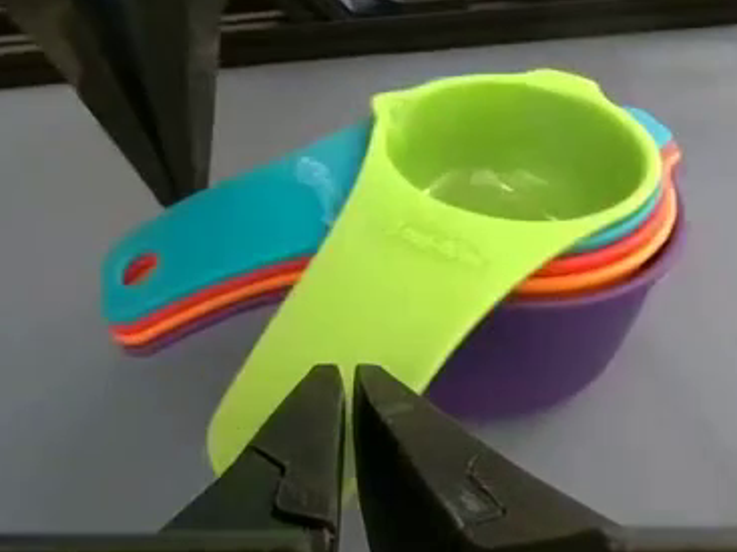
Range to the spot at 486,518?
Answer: approximately 6.1 centimeters
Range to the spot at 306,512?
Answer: approximately 6.1 centimeters
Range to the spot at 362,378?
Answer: approximately 9.9 centimeters
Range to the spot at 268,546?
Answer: approximately 3.5 centimeters
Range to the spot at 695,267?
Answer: approximately 22.8 centimeters
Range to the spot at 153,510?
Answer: approximately 16.0 centimeters
